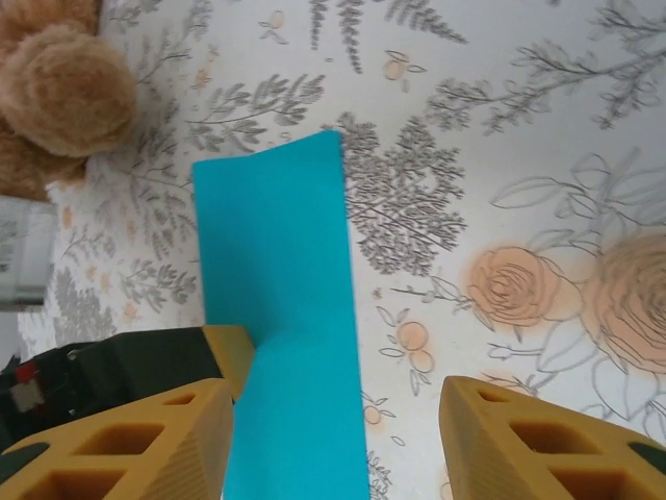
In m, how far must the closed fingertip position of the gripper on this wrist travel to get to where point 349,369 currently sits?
0.09

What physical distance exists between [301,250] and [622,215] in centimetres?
12.4

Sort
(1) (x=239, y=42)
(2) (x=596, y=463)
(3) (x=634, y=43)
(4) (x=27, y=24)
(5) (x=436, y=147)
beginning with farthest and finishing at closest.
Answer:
(4) (x=27, y=24)
(1) (x=239, y=42)
(5) (x=436, y=147)
(3) (x=634, y=43)
(2) (x=596, y=463)

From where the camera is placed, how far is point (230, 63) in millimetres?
215

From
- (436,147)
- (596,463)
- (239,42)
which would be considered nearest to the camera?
(596,463)

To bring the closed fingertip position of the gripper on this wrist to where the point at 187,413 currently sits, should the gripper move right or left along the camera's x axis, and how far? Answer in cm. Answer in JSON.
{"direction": "left", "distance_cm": 2.7}

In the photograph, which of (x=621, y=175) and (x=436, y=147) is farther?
(x=436, y=147)

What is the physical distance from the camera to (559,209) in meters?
0.12

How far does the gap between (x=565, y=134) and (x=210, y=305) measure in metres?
0.20

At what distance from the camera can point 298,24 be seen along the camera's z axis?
183 millimetres

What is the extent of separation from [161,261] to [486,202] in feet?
0.72

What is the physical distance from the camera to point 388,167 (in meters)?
0.16

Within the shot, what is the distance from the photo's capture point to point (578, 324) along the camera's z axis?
0.12m

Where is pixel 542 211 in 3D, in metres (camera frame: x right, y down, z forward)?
(0.065, -0.012, 0.126)

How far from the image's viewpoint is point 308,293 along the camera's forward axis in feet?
0.62

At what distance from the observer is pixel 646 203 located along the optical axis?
0.361 ft

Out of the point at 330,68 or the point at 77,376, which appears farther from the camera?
the point at 330,68

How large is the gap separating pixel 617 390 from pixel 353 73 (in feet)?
0.47

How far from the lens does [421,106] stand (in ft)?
0.49

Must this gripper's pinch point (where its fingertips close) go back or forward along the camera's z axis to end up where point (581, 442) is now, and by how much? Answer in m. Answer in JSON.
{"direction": "back", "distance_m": 0.027}

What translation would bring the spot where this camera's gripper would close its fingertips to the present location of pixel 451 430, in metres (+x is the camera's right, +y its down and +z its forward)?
(0.025, 0.005, -0.005)

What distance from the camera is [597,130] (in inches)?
4.56

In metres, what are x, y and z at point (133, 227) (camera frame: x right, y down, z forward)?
(-0.146, -0.016, 0.299)

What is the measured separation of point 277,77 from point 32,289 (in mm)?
137

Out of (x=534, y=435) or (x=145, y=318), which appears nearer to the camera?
(x=534, y=435)

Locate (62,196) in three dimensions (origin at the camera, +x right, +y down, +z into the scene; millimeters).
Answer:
(-257, -50, 385)

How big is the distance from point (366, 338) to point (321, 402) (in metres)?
0.04
